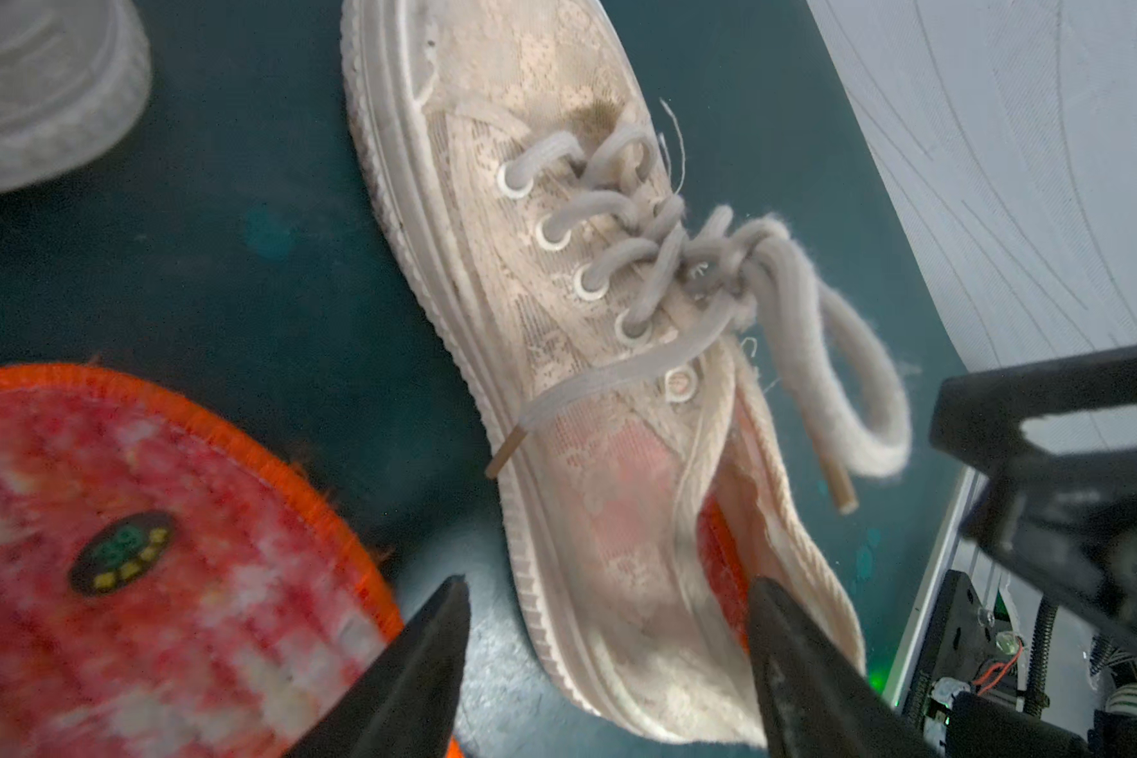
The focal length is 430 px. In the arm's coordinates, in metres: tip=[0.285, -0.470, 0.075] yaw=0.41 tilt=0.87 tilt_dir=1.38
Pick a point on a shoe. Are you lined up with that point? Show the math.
Shoe: at (529, 207)
Spot straight below the gripper: (552, 580)
Error right in the image ≈ -0.014 m
Error up in the image ≈ 0.098 m
Image right, in the arm's axes = (cos(yaw), sin(yaw)) = (cos(0.41), sin(0.41)) = (0.917, 0.399)
Image up, in the arm's axes = (-sin(yaw), cos(yaw)) = (-0.399, 0.917)
Move = error right × image right + error up × image up = -0.014 × (0.917, 0.399) + 0.098 × (-0.399, 0.917) = (-0.052, 0.084) m
Goal = tip + move = (0.285, -0.470) + (-0.052, 0.084) = (0.233, -0.386) m
Distance to move = √((-0.052)² + 0.084²) = 0.099 m
Lined up (within 0.02 m)? 0.099 ≥ 0.02, so no
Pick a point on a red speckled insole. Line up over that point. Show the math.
Red speckled insole: at (225, 614)
Spot straight below the gripper: (552, 580)
Error right in the image ≈ -0.073 m
Error up in the image ≈ -0.002 m
Image right, in the arm's axes = (cos(yaw), sin(yaw)) = (cos(0.41), sin(0.41)) = (0.917, 0.399)
Image up, in the arm's axes = (-sin(yaw), cos(yaw)) = (-0.399, 0.917)
Move = error right × image right + error up × image up = -0.073 × (0.917, 0.399) + (-0.002) × (-0.399, 0.917) = (-0.066, -0.031) m
Goal = tip + move = (0.285, -0.470) + (-0.066, -0.031) = (0.219, -0.501) m
Distance to move = √((-0.066)² + (-0.031)²) = 0.073 m
Lined up before the move (within 0.02 m)? 0.073 ≥ 0.02, so no
